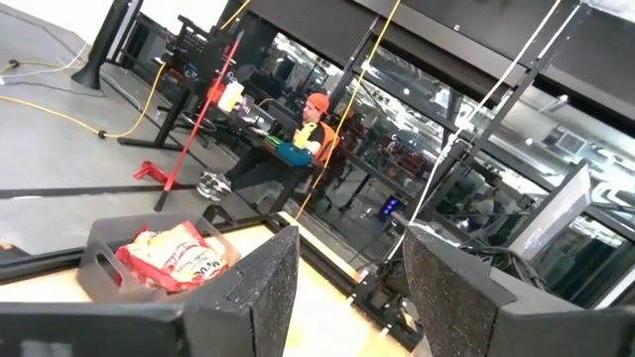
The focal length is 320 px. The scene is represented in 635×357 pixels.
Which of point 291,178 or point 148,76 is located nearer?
point 291,178

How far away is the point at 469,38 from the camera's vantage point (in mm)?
2831

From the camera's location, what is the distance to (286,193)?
8.441 ft

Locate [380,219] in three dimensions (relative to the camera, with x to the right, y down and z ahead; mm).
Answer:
(651, 412, 3499)

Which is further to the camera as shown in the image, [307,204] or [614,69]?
[307,204]

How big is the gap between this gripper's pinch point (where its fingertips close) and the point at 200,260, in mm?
427

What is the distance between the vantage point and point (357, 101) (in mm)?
3384

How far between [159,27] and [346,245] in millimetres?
3199

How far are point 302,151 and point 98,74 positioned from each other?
2.463 m

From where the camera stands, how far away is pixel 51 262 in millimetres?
402

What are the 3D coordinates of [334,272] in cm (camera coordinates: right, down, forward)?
(3.8, 23.9, 85.0)

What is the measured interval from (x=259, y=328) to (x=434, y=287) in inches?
1.78

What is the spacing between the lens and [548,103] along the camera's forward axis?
296.0 centimetres

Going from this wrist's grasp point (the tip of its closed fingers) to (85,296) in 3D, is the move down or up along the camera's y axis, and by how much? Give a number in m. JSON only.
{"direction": "down", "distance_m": 0.127}

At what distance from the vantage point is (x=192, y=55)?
2341 millimetres

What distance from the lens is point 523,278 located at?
0.445 metres

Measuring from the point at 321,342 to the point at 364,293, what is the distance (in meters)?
0.241

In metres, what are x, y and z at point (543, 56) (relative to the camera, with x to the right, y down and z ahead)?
(1.866, -1.055, 2.664)

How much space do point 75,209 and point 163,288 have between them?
1738mm

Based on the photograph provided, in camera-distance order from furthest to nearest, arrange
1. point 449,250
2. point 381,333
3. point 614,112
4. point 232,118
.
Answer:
point 614,112, point 232,118, point 381,333, point 449,250

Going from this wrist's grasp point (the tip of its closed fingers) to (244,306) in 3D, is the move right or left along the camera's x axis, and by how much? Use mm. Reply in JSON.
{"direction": "left", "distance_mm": 24}

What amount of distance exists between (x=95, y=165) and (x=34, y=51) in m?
1.959

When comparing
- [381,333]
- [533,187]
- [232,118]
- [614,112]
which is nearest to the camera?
[381,333]

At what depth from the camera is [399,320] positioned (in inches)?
31.39

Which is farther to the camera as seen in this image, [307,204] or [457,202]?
[307,204]

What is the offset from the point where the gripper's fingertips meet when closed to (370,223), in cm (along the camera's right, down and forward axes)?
(53.7, 44.0, 341.8)

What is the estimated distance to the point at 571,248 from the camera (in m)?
3.168
